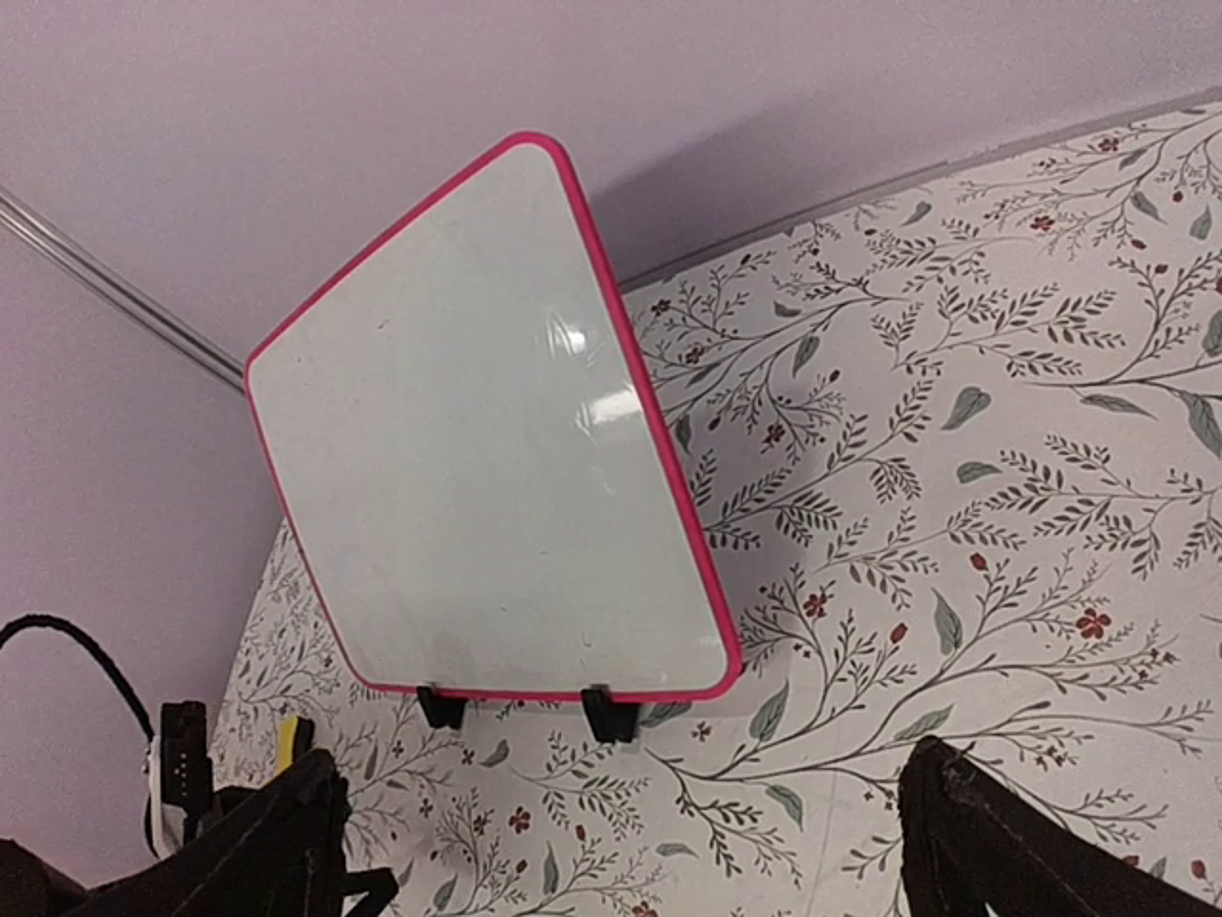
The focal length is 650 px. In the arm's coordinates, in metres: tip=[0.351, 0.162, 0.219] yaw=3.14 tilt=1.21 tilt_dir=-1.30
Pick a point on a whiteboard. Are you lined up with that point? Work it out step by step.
Whiteboard: pixel (468, 447)
Going straight down, the gripper lands at: (918, 826)
Error right in the picture ≈ -0.148 m
Error up in the picture ≈ 0.197 m
Picture right, in the arm's axes = (cos(yaw), sin(yaw)) = (cos(3.14), sin(3.14)) = (-1.000, 0.002)
Picture up, in the arm's axes = (-sin(yaw), cos(yaw)) = (-0.002, -1.000)
Move = error right * picture right + error up * picture up = -0.148 * (-1.000, 0.002) + 0.197 * (-0.002, -1.000) = (0.148, -0.197) m
Target = tip + move = (0.351, 0.162) + (0.148, -0.197) = (0.499, -0.035) m
Length of the move = sqrt(0.148^2 + (-0.197)^2) = 0.246 m
Lined up (within 0.02 m)? 0.246 >= 0.02, so no
